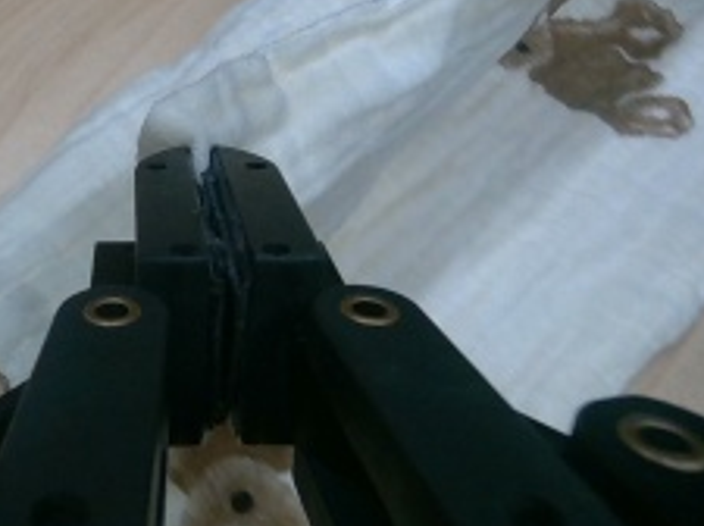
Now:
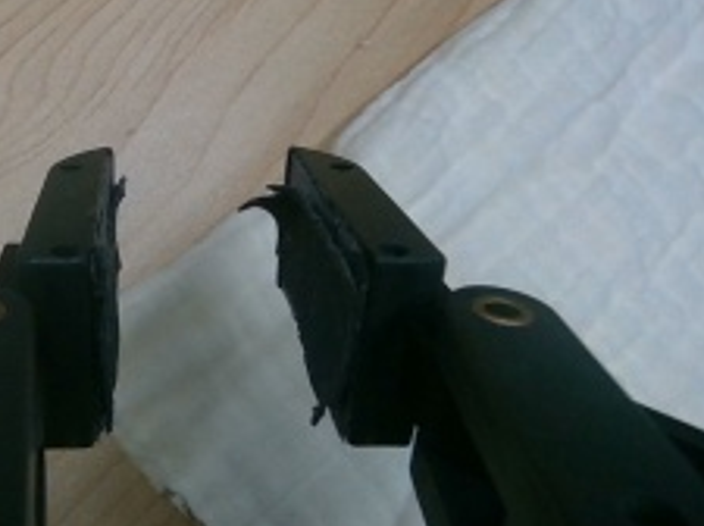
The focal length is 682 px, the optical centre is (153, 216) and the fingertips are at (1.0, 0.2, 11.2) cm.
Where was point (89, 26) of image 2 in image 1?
out of view
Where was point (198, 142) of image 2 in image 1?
[46, 148]
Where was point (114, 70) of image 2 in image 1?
out of view
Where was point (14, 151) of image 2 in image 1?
out of view
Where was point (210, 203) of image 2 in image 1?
[45, 189]
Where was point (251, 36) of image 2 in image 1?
[94, 65]
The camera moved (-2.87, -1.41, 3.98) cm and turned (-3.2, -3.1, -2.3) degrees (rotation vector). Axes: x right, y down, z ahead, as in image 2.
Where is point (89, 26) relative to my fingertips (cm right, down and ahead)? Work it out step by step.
Match in image 1: out of view, so can't triangulate
Estimated depth ≈ 16.8 cm
Right of the camera = (x - centre x) × depth / focal length = (89 - 153) × 16.8 / 682 = -1.6 cm
Down from the camera = (y - centre y) × depth / focal length = (26 - 216) × 16.8 / 682 = -4.7 cm
From the fingertips = (right, down, depth) - fingertips = (-1.6, -4.7, 16.8) - (1.0, 0.2, 11.2) = (-2.6, -4.9, 5.6) cm
Would the fingertips close on that exact spot? no
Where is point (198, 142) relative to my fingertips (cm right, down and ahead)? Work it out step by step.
Match in image 1: (46, 148)
Lens distortion: small
Corrected for the turn = (46, 148) rotated by (3.2, 3.1, 2.3) degrees = (86, 106)
Shift in x = 86 - 198 = -112 px
Pixels from centre = 86 - 153 = -67 px
Depth = (focal length × move right - pixels from centre × move ahead) / shift = (682 × (-2.87) - (-67) × 3.98) / (-112) = (-1957.34 - (-266.66)) / (-112) = -1690.68 / (-112) = 15.1 cm
Right of the camera = (x - centre x) × depth / focal length = (198 - 153) × 15.1 / 682 = 1.0 cm
Down from the camera = (y - centre y) × depth / focal length = (142 - 216) × 15.1 / 682 = -1.6 cm
From the fingertips = (right, down, depth) - fingertips = (1.0, -1.6, 15.1) - (1.0, 0.2, 11.2) = (0.0, -1.8, 3.9) cm
Would the fingertips close on that exact spot? no
